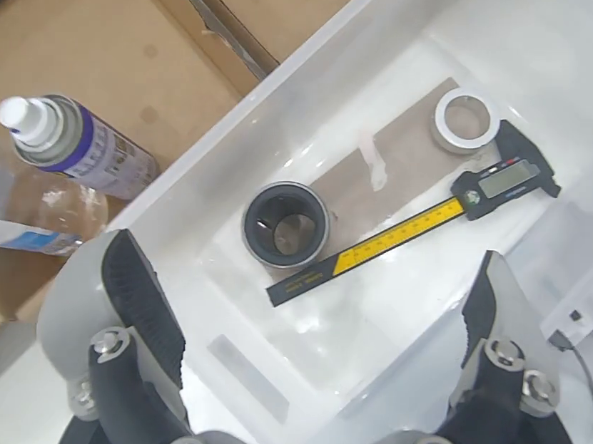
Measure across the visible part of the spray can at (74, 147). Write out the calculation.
Real size ≈ 3.8 cm
Opposite edges: (62, 173), (91, 112)
Size in the image = sqrt((91 - 62)^2 + (173 - 112)^2) = 68 px
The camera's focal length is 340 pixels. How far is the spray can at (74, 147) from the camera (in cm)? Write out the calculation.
Distance = focal length * real size / size in the image = 340 * 3.8 / 68 = 19.0 cm
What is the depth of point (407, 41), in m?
0.275
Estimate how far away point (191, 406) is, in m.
0.258
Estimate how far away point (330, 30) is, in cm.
18.3
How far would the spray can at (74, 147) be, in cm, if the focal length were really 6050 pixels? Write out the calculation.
Distance = focal length * real size / size in the image = 6050 * 3.8 / 68 = 338.1 cm
